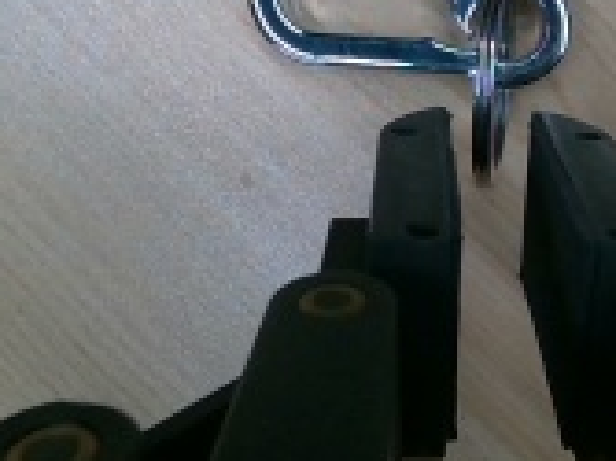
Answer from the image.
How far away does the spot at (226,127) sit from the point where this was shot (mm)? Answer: around 131 mm
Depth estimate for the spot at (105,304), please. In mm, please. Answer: around 142 mm
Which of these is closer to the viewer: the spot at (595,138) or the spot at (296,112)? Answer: the spot at (595,138)
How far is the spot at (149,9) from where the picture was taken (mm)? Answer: around 130 mm
